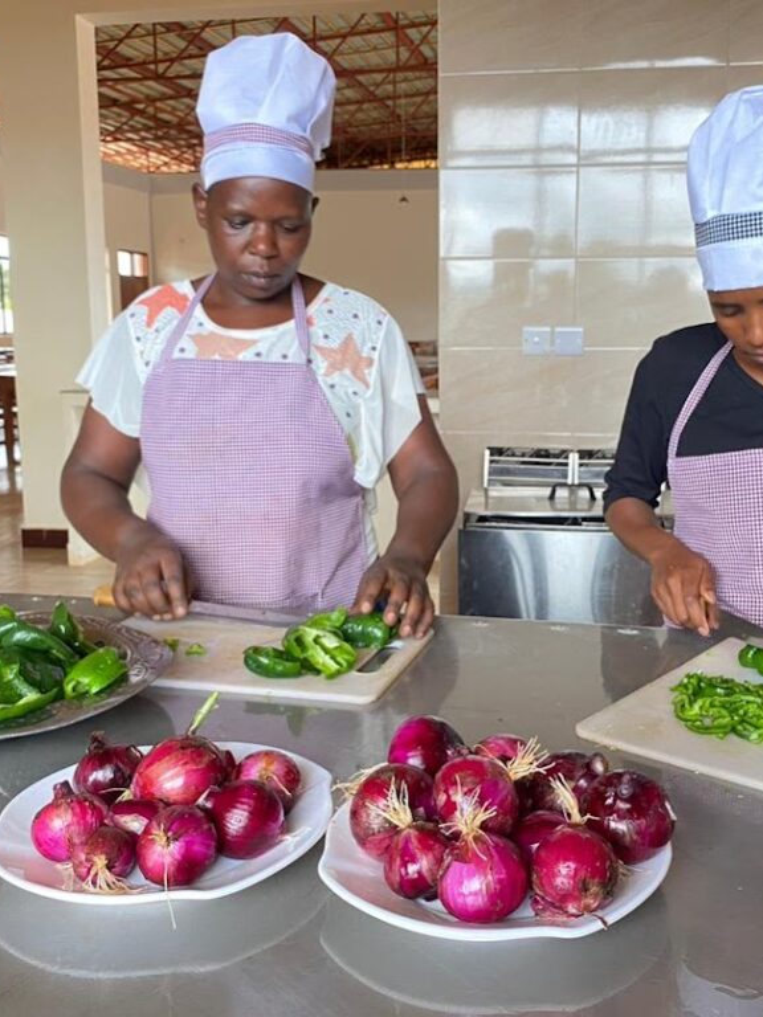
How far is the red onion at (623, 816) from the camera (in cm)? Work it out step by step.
Endpoints: (601, 775), (662, 848)
Physical span: about 8.3 cm
Span in the image = sqrt((662 - 601)^2 + (848 - 775)^2) = 95 px
Focal length: about 1020 px
Depth = focal length * physical span / span in the image = 1020 * 8.3 / 95 = 89.1 cm
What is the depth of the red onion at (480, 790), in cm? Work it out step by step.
Endpoints: (433, 796), (518, 796)
Physical span: about 7.3 cm
Span in the image = 518 - 433 = 85 px
Depth = focal length * physical span / span in the image = 1020 * 7.3 / 85 = 87.6 cm
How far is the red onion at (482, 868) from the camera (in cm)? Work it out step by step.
Endpoints: (474, 796), (474, 924)
Physical span: about 10.1 cm
Span in the image = 924 - 796 = 128 px
Depth = focal length * physical span / span in the image = 1020 * 10.1 / 128 = 80.5 cm
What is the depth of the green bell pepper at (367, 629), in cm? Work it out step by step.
Endpoints: (341, 631), (393, 631)
Physical span: about 7.9 cm
Span in the image = 393 - 341 = 52 px
Depth = focal length * physical span / span in the image = 1020 * 7.9 / 52 = 155.0 cm
